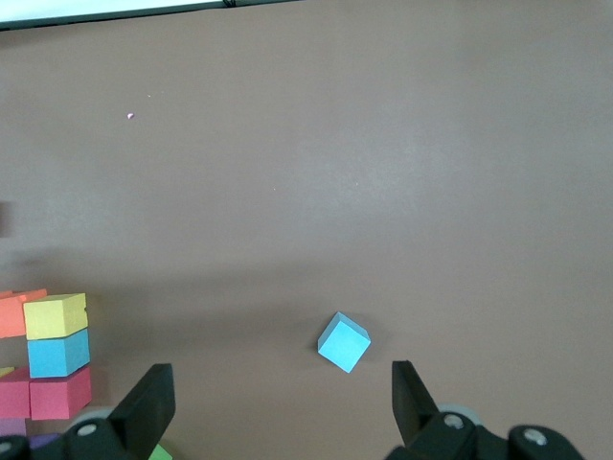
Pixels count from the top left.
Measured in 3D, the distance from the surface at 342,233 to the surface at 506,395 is 0.39 metres.
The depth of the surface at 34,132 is 0.62 metres.
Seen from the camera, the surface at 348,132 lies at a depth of 0.61 metres.
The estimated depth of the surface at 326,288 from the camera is 0.62 metres.
